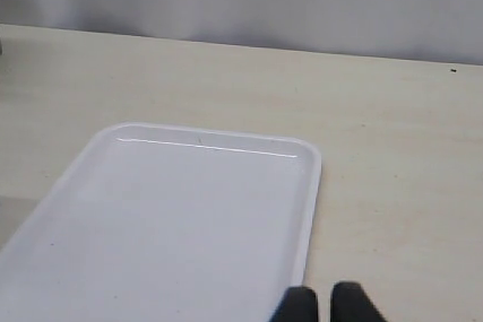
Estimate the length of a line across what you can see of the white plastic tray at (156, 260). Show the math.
Actual span ~ 20.7 cm
Edges: (8, 243), (301, 282)
Span in the image = sqrt((301 - 8)**2 + (282 - 243)**2) = 296 px
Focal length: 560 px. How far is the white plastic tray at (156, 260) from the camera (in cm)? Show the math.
Distance = focal length * actual span / span in the image = 560 * 20.7 / 296 = 39.2 cm
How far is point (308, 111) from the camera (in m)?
0.580
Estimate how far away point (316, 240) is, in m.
0.421
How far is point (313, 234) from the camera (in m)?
0.426
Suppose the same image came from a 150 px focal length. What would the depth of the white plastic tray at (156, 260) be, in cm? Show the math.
Distance = focal length * actual span / span in the image = 150 * 20.7 / 296 = 10.5 cm
